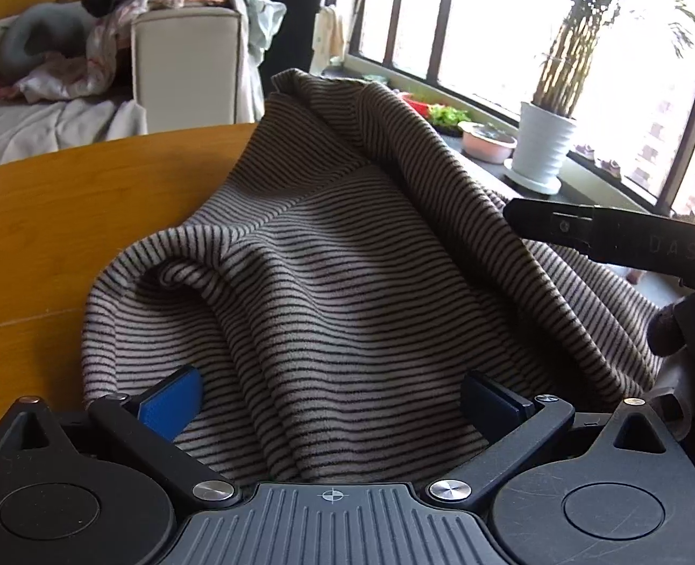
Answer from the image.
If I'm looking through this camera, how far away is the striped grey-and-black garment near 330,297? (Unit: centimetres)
16.3cm.
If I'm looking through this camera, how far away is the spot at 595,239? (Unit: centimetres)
14.1cm.
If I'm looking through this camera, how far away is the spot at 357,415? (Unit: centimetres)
12.7cm.
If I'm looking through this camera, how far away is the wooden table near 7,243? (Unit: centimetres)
20.4cm.
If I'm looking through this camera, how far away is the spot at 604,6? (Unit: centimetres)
124.9cm.
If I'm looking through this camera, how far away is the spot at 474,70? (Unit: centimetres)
248.3cm.
